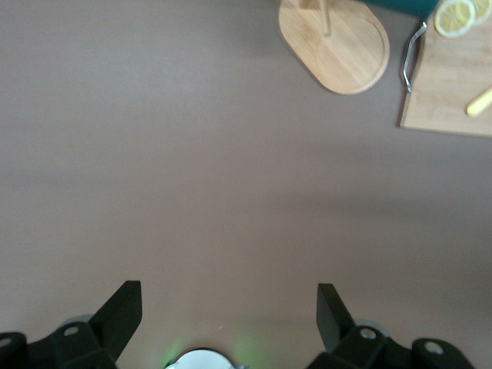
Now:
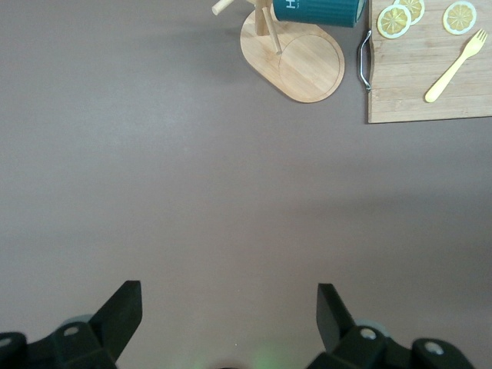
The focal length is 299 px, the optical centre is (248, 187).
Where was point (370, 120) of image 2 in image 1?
[403, 124]
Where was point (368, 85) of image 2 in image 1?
[409, 85]
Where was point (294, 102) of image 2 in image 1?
[326, 91]
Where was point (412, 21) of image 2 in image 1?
[474, 21]
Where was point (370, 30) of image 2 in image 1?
[424, 22]
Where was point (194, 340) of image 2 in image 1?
[179, 318]
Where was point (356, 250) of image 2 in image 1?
[359, 255]
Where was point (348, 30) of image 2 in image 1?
[402, 18]
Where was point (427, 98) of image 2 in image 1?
[468, 110]
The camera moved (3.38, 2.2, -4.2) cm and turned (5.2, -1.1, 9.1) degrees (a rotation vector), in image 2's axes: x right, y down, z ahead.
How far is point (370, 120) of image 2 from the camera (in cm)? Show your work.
Same point in image 1: (403, 124)
Lens distortion: small
With the camera's turn undone = (403, 124) rotated by (-5.2, 1.1, -9.1) degrees = (398, 127)
Parallax in x = 398 - 370 = 28 px
Pixels from centre = 398 - 248 = 150 px
Depth = (focal length × move right - pixels from centre × move ahead) / parallax = (299 × 3.38 - 150 × (-4.2)) / 28 = (1010.62 - (-630)) / 28 = 1640.62 / 28 = 58.6 cm
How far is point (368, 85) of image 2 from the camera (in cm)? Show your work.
Same point in image 1: (409, 85)
Lens distortion: small
With the camera's turn undone = (409, 85) rotated by (-5.2, 1.1, -9.1) degrees = (396, 90)
Parallax in x = 396 - 368 = 28 px
Pixels from centre = 396 - 248 = 148 px
Depth = (focal length × move right - pixels from centre × move ahead) / parallax = (299 × 3.38 - 148 × (-4.2)) / 28 = (1010.62 - (-621.6)) / 28 = 1632.22 / 28 = 58.3 cm
